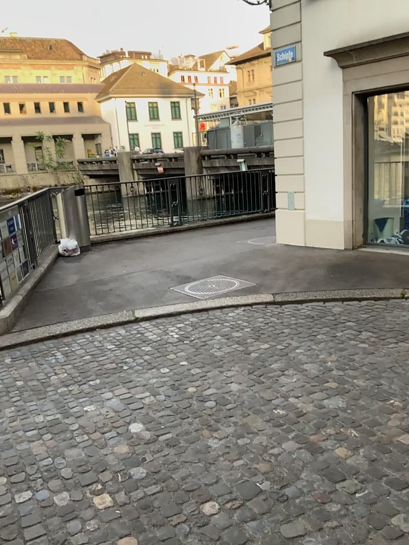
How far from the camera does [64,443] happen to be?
3.27 meters

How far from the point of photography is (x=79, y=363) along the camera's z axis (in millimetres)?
4706

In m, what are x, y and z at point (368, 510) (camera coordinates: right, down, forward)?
(0.70, 1.02, 2.31)

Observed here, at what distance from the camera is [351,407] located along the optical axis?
3287mm

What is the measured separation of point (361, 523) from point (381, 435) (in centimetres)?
75

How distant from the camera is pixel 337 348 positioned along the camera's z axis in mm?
4342

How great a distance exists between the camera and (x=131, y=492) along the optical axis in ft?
8.73

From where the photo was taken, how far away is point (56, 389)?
13.7ft

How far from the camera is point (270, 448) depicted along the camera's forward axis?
9.57 feet

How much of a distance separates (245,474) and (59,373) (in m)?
2.28

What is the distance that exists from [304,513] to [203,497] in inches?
18.8

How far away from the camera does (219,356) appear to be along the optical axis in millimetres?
4463

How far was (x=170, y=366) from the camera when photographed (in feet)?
14.4

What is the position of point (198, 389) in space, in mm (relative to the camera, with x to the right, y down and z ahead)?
(-41, 824, 3844)

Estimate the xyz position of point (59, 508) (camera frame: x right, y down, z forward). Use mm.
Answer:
(-690, 1122, 2599)
